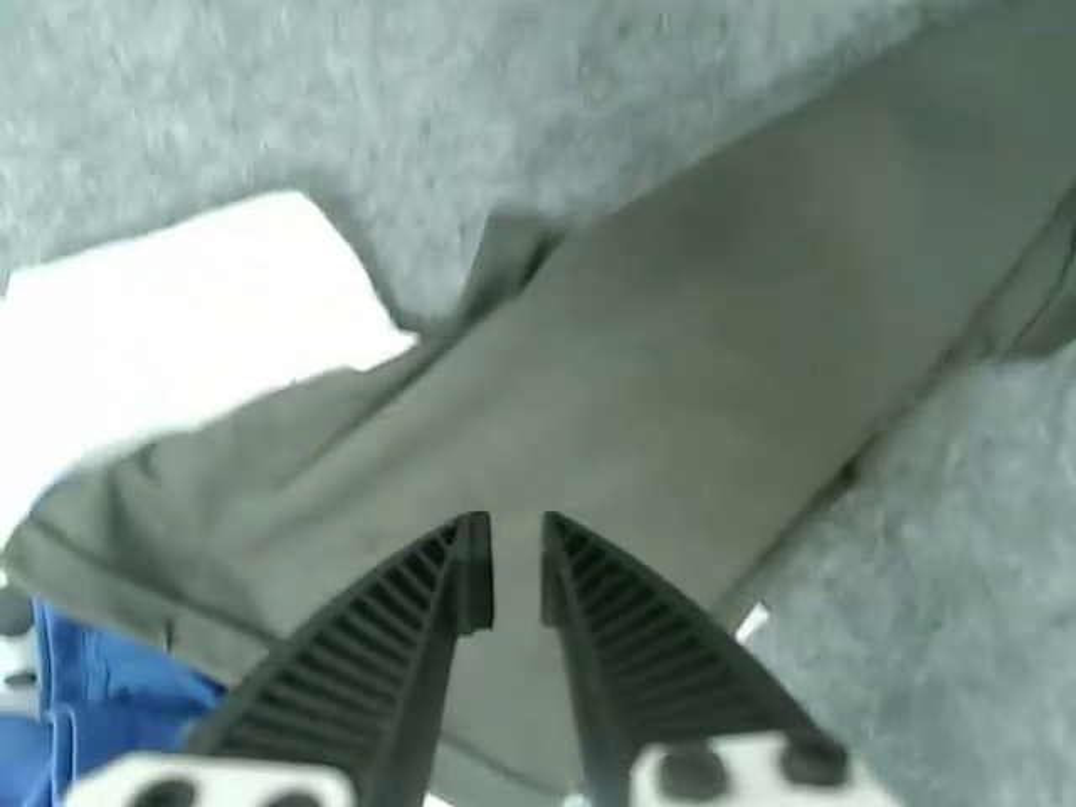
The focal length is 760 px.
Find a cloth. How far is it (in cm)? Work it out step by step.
Position in the image: (690, 369)
Endpoints: (504, 224), (729, 602)
Span in the image = √((729 - 504)² + (602 - 224)²) = 440 px
Real span ≈ 14.5 cm
Distance = focal length × real span / span in the image = 760 × 14.5 / 440 = 25.0 cm
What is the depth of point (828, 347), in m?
0.238
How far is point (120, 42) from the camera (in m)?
0.256
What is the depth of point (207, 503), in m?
0.255
